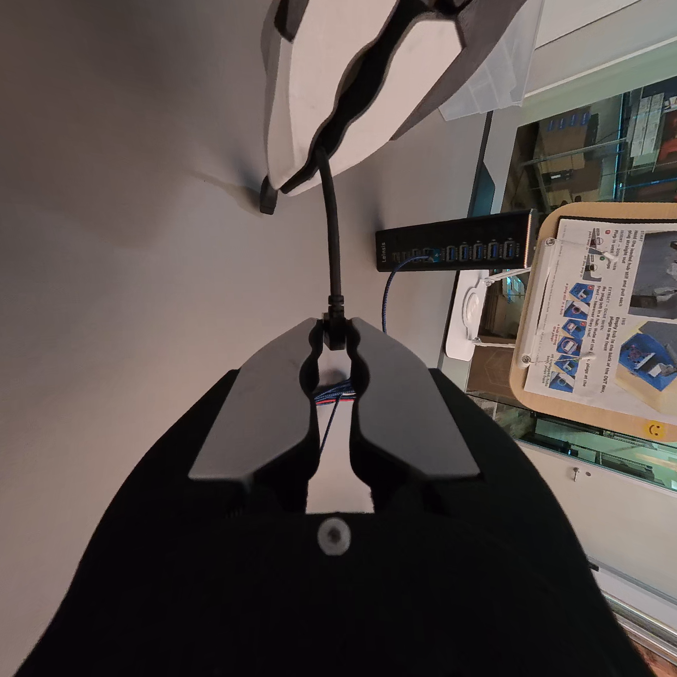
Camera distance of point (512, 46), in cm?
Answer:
38.6
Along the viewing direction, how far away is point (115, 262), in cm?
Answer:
17.7
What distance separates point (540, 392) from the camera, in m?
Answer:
0.449
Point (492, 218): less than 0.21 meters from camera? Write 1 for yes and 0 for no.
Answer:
0
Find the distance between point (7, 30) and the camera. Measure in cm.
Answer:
13.6
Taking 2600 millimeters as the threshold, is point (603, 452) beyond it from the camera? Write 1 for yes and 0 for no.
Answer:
1
